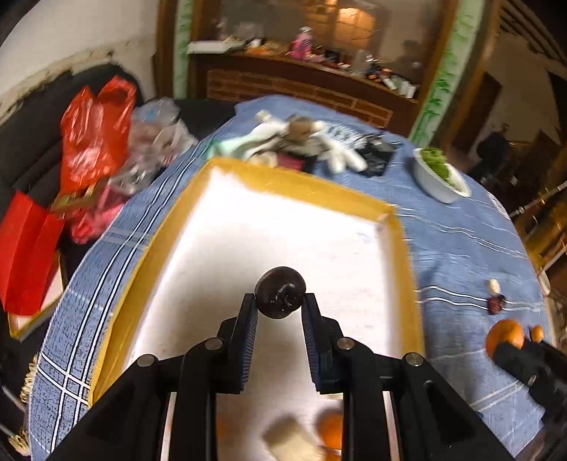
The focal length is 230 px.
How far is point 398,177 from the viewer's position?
1.288 feet

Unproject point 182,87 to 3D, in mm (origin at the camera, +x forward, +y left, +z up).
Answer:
(1169, 654, 950)

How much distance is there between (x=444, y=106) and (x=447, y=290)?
1.293 m

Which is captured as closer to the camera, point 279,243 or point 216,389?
point 216,389

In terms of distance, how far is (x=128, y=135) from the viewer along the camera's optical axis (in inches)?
21.02

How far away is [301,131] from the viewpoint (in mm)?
256

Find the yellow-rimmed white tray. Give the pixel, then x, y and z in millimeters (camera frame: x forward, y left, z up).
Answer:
(399, 236), at (231, -130, -6)

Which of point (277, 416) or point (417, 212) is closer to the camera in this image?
point (277, 416)

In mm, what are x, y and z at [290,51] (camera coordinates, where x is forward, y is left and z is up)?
(894, -39, 909)

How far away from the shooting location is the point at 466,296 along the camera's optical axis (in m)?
0.235

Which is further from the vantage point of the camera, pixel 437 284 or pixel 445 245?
pixel 445 245

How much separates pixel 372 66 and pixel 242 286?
1.250 metres

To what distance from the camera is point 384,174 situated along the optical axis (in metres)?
0.383

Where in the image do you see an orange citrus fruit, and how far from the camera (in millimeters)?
[331,430], 116 millimeters

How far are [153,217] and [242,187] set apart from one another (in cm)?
10.8

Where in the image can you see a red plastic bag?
[96, 129]

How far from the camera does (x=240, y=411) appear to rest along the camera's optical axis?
0.126 m

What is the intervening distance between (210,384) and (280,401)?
11.4cm

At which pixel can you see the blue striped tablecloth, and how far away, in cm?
[462,251], 29.2 cm

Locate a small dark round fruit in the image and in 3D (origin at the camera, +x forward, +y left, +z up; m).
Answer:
(279, 292), at (0.112, 0.002, -0.031)

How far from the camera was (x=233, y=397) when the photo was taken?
0.132m

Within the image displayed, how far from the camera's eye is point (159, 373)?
0.201 feet
